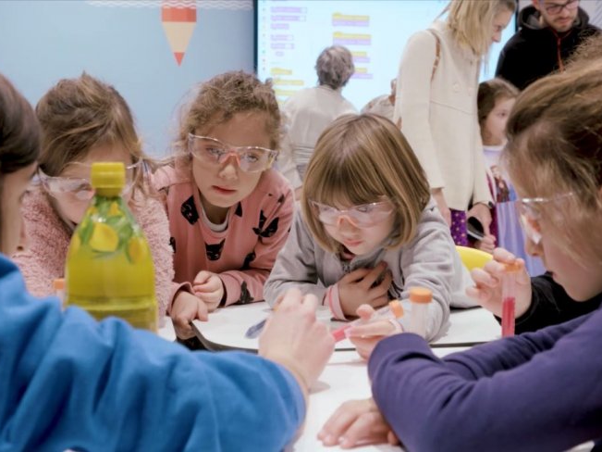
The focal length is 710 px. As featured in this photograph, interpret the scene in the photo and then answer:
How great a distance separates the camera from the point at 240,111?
1689 mm

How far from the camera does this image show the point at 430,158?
259 centimetres

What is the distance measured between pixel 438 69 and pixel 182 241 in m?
1.28

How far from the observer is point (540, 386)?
25.4 inches

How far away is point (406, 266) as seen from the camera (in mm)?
1438

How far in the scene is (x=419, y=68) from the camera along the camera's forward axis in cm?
256

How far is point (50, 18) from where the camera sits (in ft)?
13.5

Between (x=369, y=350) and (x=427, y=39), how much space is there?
5.68ft

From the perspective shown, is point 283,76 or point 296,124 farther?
point 283,76

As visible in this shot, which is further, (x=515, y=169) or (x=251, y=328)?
(x=251, y=328)

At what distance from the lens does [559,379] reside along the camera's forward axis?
2.10ft

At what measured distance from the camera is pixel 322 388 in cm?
95

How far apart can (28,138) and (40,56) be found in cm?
379

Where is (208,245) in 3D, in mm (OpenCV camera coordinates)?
(-238, 51, 1810)

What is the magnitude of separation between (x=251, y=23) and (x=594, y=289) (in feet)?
12.6

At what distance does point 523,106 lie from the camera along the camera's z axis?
0.80 m

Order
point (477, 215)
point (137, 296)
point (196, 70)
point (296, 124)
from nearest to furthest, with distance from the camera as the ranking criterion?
point (137, 296)
point (477, 215)
point (296, 124)
point (196, 70)

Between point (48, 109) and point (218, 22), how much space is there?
310 centimetres

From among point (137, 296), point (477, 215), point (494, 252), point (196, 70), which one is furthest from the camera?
point (196, 70)

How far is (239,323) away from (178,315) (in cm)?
13

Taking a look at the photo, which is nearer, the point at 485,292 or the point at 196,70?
the point at 485,292

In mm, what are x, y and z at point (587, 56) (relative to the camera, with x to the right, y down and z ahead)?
(414, -245, 1040)

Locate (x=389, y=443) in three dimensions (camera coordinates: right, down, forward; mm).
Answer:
(97, 238, 781)
